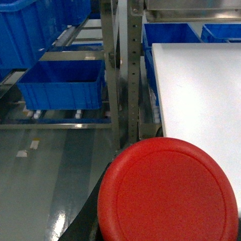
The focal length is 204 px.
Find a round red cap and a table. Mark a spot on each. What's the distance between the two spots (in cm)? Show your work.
Round red cap: at (167, 193), depth ≈ 6.3 cm
Table: at (222, 115), depth ≈ 43.5 cm
Offset across the image ≈ 19.7 cm
Depth offset = 43.5 - 6.3 = 37.2 cm
Straight-line distance = sqrt(offset across the image^2 + depth offset^2) = sqrt(19.7^2 + 37.2^2) = 42.1 cm
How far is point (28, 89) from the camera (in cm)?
104.3
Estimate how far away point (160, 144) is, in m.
0.067
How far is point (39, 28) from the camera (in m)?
0.634
